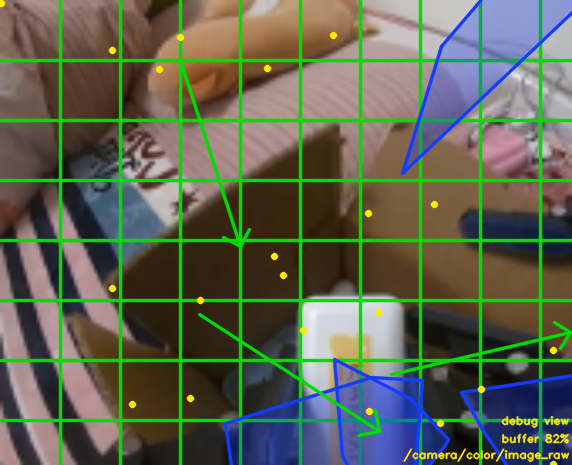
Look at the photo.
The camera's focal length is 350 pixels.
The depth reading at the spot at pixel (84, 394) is 10.5 in.
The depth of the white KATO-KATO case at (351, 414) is 3.7 in.
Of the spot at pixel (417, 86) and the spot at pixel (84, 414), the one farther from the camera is the spot at pixel (417, 86).
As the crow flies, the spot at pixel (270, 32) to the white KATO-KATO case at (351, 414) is 16.1 in.
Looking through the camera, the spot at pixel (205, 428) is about 2.9 in away.
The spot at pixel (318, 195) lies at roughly 7.3 in from the camera.
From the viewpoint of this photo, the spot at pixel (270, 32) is 14.8 in away.
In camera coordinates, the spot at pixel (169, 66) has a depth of 14.4 in.
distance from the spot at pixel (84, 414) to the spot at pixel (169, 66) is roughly 14.6 in
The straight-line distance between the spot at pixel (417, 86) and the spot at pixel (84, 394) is 17.8 in.
